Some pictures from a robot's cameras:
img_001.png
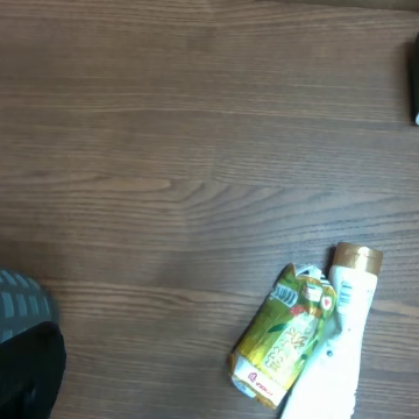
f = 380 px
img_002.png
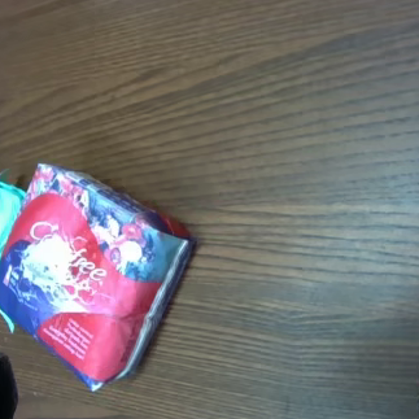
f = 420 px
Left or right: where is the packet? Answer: Left
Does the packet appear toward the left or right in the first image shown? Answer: Right
